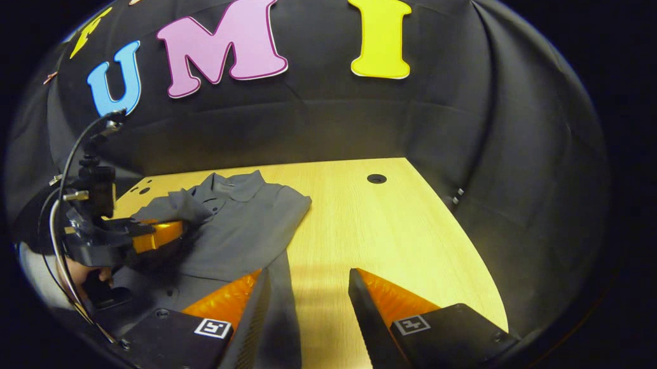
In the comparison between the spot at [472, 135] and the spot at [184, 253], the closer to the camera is the spot at [184, 253].
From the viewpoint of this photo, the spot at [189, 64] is 35.0 cm away.
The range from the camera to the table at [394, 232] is 37.4 cm.
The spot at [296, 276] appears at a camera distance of 29.2 cm.
